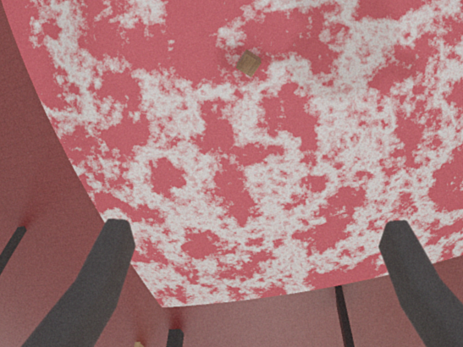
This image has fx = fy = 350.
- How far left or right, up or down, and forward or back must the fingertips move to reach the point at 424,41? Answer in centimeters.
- You'd move 18.3 cm right, 2.6 cm up and 24.9 cm forward.
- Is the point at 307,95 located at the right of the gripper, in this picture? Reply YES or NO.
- YES.
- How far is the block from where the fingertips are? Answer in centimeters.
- 23.4 cm.
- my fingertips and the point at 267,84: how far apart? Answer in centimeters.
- About 25.4 cm straight-line.
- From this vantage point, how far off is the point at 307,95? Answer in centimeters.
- 36.4 cm or so.
